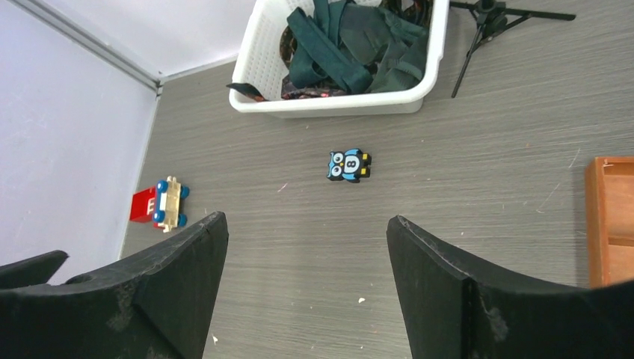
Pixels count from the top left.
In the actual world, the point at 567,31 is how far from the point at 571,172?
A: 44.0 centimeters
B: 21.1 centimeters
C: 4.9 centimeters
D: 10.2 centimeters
B
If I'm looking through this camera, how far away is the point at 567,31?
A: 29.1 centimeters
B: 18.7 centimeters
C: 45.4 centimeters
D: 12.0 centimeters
C
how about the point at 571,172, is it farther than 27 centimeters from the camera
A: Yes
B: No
A
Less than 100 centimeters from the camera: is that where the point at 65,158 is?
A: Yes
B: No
A
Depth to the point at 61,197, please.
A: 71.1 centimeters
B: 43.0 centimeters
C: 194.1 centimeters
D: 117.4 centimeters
A
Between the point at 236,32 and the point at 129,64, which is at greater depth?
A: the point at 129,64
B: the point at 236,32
A
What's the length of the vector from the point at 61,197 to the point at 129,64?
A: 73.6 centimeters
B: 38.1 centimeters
B
